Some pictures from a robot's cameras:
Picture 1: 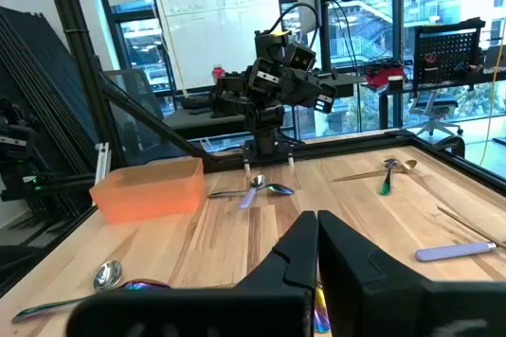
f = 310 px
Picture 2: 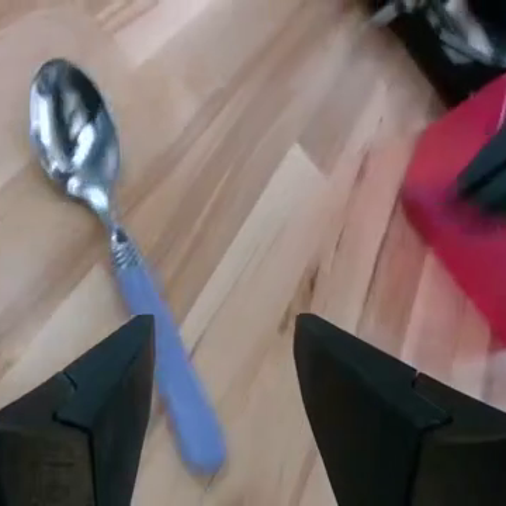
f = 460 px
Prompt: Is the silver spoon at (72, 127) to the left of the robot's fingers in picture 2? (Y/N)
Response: Y

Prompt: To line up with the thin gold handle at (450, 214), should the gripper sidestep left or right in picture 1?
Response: right

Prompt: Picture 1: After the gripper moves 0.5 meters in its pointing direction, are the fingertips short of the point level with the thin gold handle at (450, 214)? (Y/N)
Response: N

